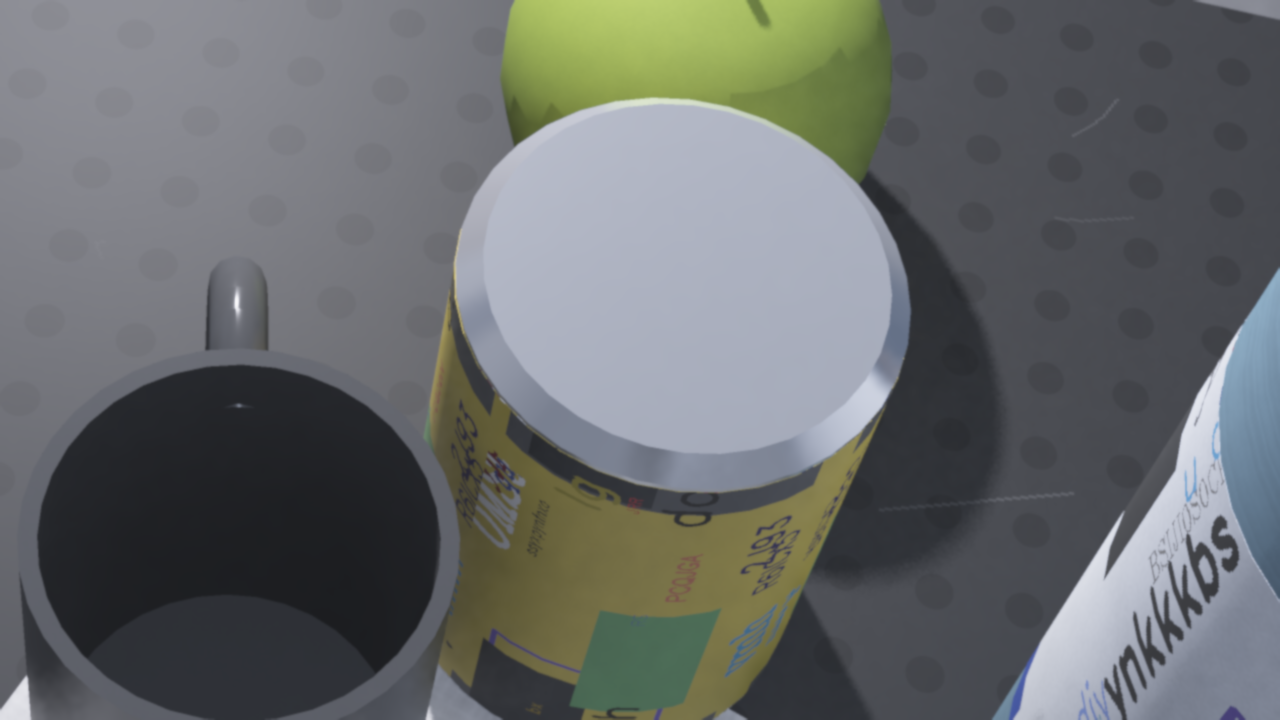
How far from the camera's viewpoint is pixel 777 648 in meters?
0.544

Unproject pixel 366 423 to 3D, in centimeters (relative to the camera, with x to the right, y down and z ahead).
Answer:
(-4.4, 1.0, 46.0)

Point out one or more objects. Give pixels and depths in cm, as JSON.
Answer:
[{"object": "can", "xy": [653, 405], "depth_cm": 43.8}]

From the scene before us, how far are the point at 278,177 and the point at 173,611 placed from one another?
102mm

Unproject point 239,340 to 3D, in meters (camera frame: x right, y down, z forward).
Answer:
(-0.066, -0.003, 0.470)

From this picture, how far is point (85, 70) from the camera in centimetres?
58.8

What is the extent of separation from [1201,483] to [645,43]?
16.8 cm

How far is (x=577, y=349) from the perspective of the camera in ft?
1.448

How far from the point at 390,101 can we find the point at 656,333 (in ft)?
0.551

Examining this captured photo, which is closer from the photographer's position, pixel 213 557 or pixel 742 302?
pixel 742 302

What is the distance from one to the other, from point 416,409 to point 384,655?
0.207 feet

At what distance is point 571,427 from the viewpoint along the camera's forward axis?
0.436 meters

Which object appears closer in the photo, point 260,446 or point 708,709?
point 260,446

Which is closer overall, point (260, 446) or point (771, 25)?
point (260, 446)

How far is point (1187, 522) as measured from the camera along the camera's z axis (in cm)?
40.7

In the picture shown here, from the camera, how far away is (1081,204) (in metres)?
0.609

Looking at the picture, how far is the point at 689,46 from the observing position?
0.529 metres

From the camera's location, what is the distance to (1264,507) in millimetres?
382
